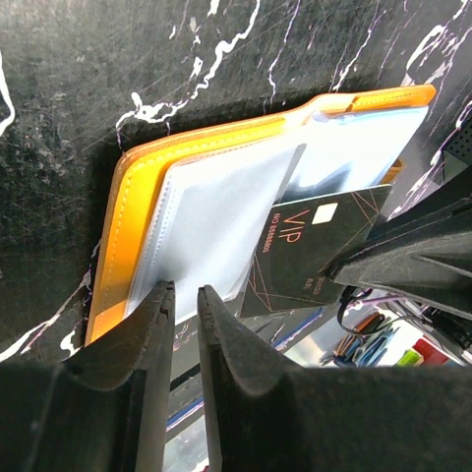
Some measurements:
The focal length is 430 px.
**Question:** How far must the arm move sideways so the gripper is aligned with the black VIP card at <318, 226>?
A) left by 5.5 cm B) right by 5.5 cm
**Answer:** B) right by 5.5 cm

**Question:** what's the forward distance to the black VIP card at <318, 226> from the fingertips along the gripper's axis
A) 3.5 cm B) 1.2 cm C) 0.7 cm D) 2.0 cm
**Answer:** A) 3.5 cm

